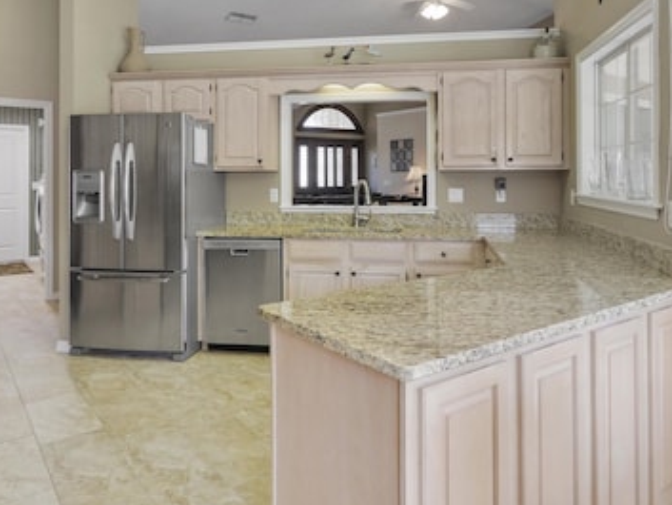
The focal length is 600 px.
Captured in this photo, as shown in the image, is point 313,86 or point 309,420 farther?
point 313,86

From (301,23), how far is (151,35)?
1870 millimetres

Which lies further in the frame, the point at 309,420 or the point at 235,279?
the point at 235,279

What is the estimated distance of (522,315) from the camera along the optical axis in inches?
68.4

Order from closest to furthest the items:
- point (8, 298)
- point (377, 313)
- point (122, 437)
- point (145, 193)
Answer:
point (377, 313), point (122, 437), point (145, 193), point (8, 298)

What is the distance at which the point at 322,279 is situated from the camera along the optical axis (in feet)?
13.7

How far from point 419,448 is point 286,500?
609mm

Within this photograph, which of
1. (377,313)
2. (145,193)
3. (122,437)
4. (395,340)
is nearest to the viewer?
(395,340)

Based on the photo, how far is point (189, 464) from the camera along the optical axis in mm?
2713

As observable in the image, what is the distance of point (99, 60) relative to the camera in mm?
4267

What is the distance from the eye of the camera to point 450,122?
13.7 ft

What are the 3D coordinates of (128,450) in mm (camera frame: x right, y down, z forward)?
(-940, 878, 2849)

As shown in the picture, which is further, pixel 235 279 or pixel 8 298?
pixel 8 298

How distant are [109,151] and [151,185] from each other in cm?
38

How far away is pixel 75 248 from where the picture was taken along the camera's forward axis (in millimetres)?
4113

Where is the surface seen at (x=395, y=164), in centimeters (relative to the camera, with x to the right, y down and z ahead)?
(46, -69, 456)

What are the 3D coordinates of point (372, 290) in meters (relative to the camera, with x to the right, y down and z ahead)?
(0.12, 0.12, 2.08)

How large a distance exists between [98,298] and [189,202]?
906 mm

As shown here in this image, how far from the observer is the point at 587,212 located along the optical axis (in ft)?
11.9

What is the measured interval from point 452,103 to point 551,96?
67cm

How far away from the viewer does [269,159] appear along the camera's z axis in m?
4.46

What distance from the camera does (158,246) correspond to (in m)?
4.05

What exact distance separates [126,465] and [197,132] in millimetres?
2245
